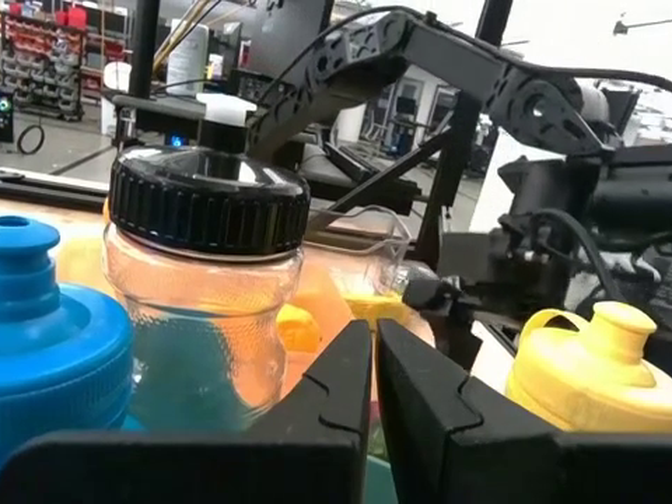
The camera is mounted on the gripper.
**Question:** Suppose a cable pulls the black lid near [199, 200] and the blue bottle near [7, 368] toward the lens at the same speed. Does the black lid near [199, 200] arrive first?
**Answer:** no

**Question:** If the box drawn around the blue bottle near [7, 368] is expanded until it covers the black lid near [199, 200] too, which vertical edge of the box stays where it was, the right or left one?
**Answer:** left

**Question:** Compared with the right side of the image, does the left side show less or more of the blue bottle near [7, 368]?
**Answer:** more

**Question:** With focus locked on the black lid near [199, 200], does the blue bottle near [7, 368] sit behind the focus or in front of the focus?
**Answer:** in front of the focus

